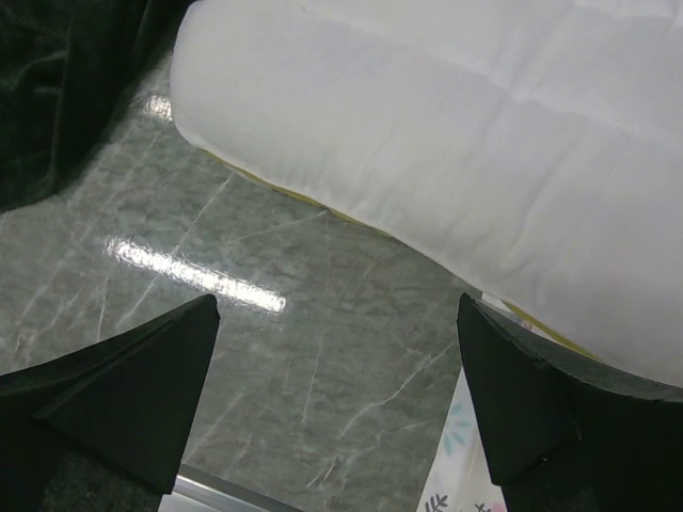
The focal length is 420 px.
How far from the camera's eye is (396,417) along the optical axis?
0.360m

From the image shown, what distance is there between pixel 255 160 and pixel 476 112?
0.141m

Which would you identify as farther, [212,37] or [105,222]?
[105,222]

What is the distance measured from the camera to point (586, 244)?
0.200 metres

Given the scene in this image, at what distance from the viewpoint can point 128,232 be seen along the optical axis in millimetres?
378

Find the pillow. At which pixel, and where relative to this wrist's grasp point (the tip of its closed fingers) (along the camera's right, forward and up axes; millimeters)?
[479,139], offset (73, 71, 79)

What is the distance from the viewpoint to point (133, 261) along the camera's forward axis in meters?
0.379

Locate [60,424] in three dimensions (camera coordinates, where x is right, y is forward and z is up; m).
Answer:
(-0.049, 0.070, -0.029)

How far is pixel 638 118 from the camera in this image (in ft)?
0.668

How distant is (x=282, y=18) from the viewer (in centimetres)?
25.9

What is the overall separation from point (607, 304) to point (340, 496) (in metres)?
0.291

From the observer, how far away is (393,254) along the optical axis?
350mm

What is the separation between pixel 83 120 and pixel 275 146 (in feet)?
0.681

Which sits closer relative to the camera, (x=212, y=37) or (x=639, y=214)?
(x=639, y=214)

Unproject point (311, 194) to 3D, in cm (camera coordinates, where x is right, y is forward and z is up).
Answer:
(-2.5, 26.7, 3.8)

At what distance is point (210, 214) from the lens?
1.203ft

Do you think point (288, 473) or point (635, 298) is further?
point (288, 473)

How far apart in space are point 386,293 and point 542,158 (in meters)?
0.178
